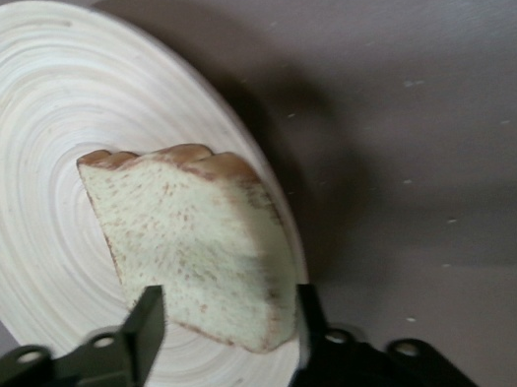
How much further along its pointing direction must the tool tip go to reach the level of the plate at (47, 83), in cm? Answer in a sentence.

The axial distance from the jaws to the plate at (47, 83) is 8.3 centimetres.

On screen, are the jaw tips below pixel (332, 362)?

No.

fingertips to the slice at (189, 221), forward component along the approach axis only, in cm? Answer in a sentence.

The forward offset of the slice at (189, 221) from the gripper's fingertips along the approach axis is 2.9 centimetres.

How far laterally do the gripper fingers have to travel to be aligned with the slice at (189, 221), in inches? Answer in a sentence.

The sideways correction needed to align the end effector with the slice at (189, 221) is 0.8 inches left.

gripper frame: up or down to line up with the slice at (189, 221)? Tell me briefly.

Go up.

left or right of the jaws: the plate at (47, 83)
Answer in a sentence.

Relative to the gripper, the plate at (47, 83) is on the left.

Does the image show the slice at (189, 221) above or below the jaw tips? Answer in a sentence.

The slice at (189, 221) appears above the jaw tips in the image.

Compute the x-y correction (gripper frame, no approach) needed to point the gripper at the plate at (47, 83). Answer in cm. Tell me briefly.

Move the gripper 11.6 centimetres left and 10.1 centimetres up.

